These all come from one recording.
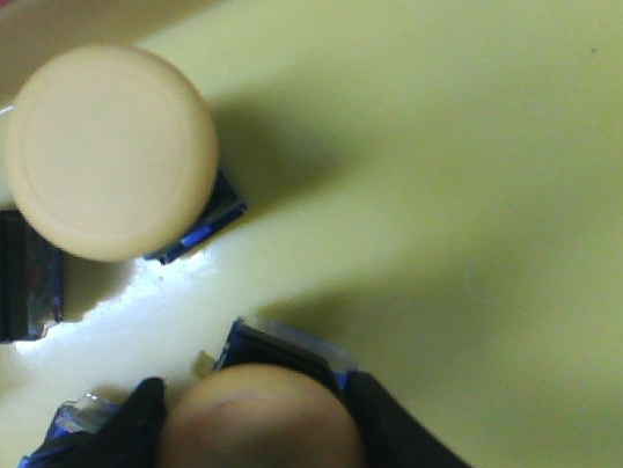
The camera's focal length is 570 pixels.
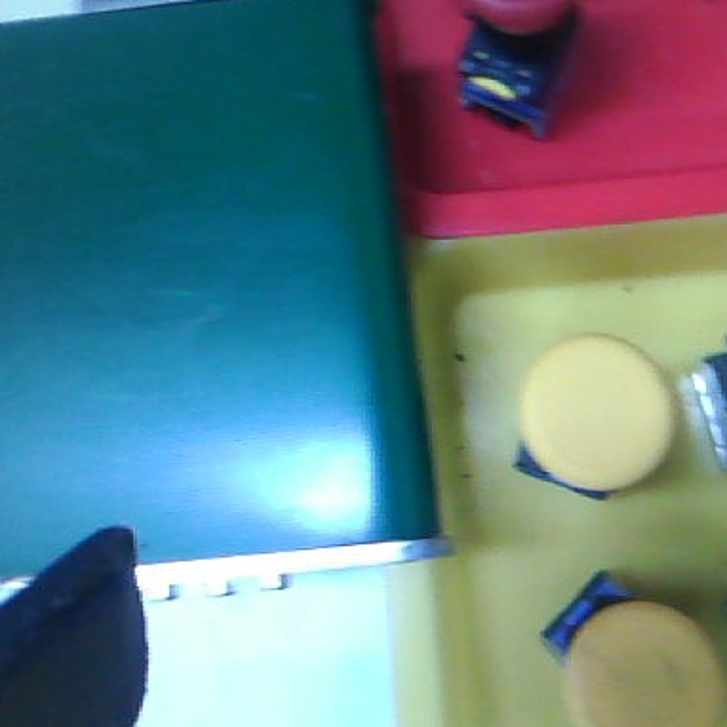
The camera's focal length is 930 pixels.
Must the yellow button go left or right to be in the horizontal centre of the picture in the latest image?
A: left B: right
A
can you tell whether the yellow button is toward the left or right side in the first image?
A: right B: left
B
